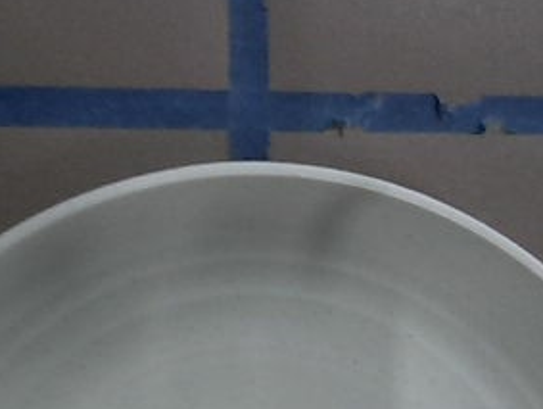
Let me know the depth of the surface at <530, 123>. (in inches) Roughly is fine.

9

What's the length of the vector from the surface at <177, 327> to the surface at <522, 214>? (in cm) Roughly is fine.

9

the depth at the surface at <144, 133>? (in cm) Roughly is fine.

22

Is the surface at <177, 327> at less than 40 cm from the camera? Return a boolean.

true

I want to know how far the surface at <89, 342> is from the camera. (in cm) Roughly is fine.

20

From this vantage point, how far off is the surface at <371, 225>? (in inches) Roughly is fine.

8

